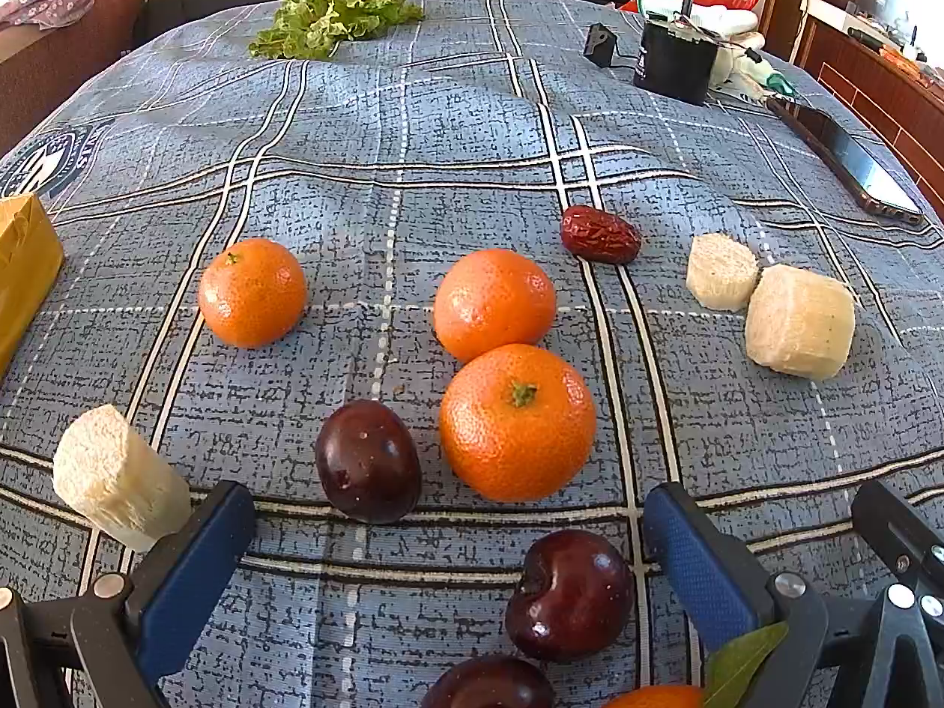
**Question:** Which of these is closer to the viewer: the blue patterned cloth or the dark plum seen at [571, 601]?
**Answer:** The dark plum

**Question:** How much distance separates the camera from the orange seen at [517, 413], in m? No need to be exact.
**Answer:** 0.10 m

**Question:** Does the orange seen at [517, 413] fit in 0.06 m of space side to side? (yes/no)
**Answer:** Yes

